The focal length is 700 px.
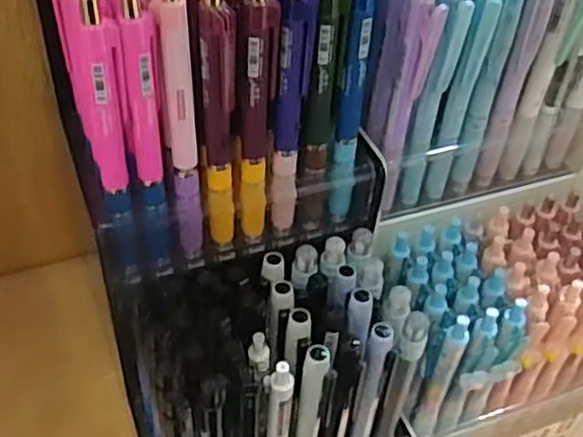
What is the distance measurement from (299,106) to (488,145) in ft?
0.409

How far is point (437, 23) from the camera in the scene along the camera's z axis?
0.294 m

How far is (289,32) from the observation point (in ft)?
0.924

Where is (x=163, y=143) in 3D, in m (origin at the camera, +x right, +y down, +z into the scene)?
(-0.054, -0.032, 0.297)

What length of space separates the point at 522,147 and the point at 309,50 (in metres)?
0.160

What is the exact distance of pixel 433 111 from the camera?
34.2 centimetres

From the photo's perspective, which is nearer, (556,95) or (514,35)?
(514,35)

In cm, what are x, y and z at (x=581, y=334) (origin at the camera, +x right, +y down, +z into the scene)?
(14.9, 6.0, 36.2)

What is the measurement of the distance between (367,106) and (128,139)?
127 millimetres

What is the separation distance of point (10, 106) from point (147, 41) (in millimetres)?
235

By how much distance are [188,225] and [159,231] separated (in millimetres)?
14

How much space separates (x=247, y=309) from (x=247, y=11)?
130 mm

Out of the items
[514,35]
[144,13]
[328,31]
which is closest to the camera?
[144,13]

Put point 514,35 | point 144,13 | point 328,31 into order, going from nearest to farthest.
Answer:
point 144,13 → point 328,31 → point 514,35

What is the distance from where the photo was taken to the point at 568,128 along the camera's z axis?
15.64 inches

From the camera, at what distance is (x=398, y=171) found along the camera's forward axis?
0.361 m

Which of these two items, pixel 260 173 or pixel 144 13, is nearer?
pixel 144 13

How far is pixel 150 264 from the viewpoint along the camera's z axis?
337 mm

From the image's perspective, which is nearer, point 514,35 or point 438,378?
point 514,35

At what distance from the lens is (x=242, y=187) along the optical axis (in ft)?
1.088

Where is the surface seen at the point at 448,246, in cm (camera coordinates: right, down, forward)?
(8.5, 1.5, 38.3)

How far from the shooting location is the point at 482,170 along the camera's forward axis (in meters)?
0.392

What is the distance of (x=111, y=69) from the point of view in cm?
26.2
